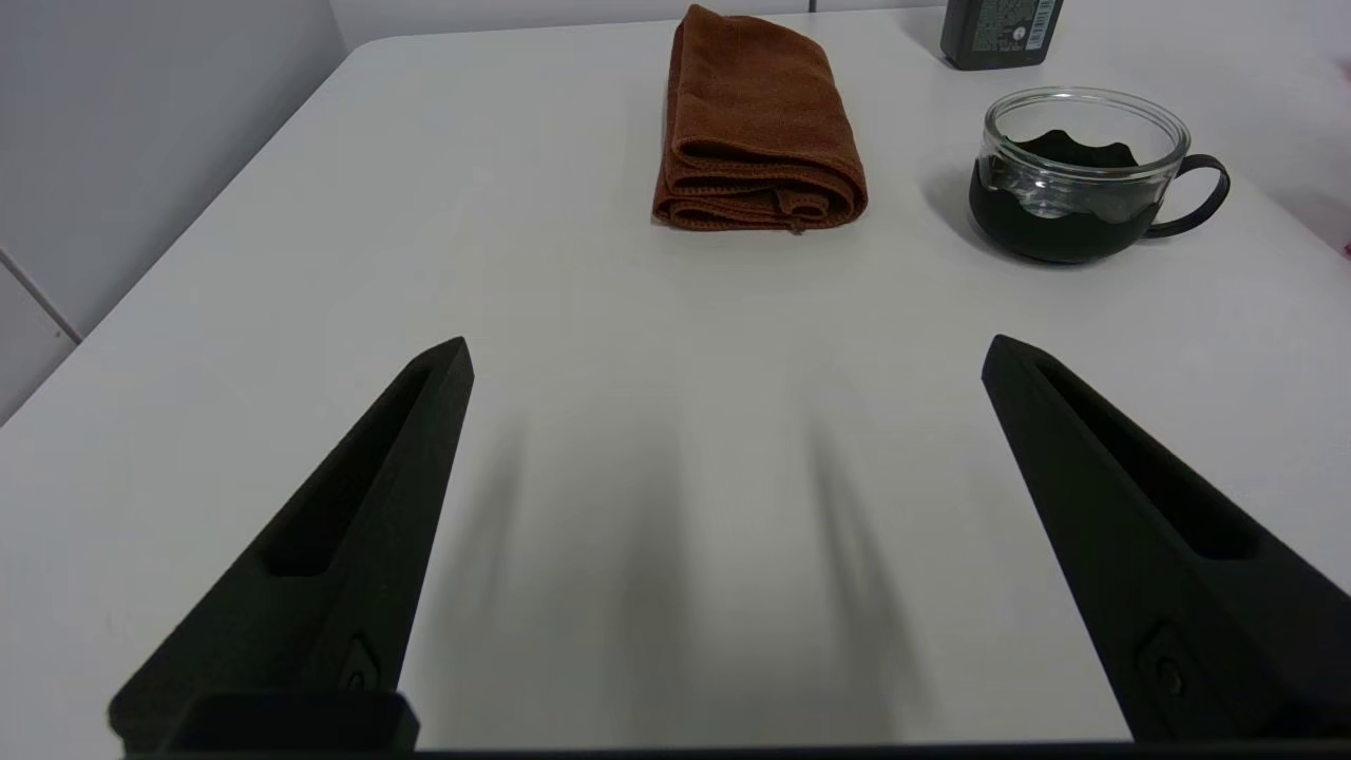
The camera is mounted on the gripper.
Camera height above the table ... 17.6 cm
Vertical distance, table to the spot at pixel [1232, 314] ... 0.0 cm
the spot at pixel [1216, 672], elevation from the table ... 10.4 cm
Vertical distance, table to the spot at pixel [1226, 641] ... 10.7 cm
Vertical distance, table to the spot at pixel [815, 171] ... 2.6 cm
